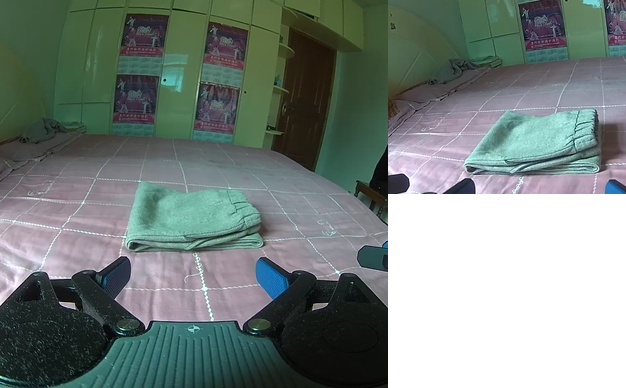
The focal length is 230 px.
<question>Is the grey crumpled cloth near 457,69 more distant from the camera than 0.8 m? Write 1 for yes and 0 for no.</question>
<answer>1</answer>
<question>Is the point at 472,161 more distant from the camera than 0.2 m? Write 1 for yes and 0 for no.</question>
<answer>1</answer>
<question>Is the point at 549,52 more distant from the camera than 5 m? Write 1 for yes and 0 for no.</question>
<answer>0</answer>
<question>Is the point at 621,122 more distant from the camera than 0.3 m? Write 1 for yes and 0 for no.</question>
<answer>1</answer>
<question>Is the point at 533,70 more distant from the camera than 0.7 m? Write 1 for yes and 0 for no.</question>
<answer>1</answer>
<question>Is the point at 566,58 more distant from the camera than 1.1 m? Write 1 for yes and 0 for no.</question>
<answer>1</answer>
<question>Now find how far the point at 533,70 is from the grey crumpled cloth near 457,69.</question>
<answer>approximately 0.55 m</answer>
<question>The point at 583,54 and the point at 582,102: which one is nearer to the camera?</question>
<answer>the point at 582,102</answer>
